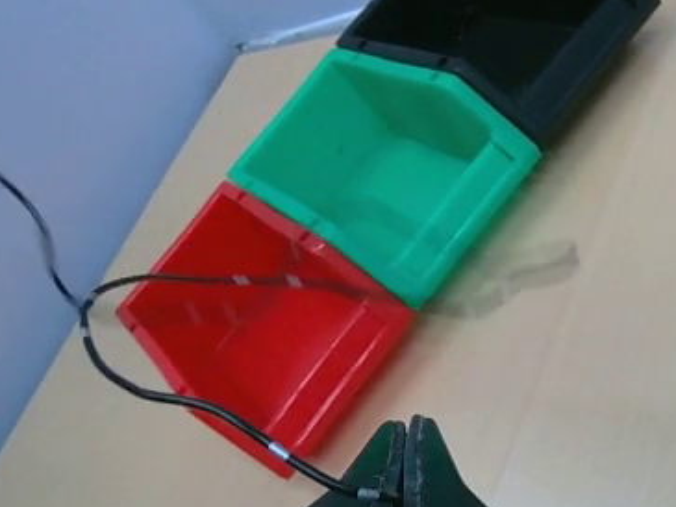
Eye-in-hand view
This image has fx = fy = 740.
Looking at the picture, what's the actual width of the green bin near column 388, row 160?
A. 16.9 cm
B. 11.8 cm
=> B.
Now find how far the black bin near column 519, row 8 is from the green bin near column 388, row 160.
A. 23.3 cm
B. 60.5 cm
C. 37.6 cm
D. 14.5 cm
=> D.
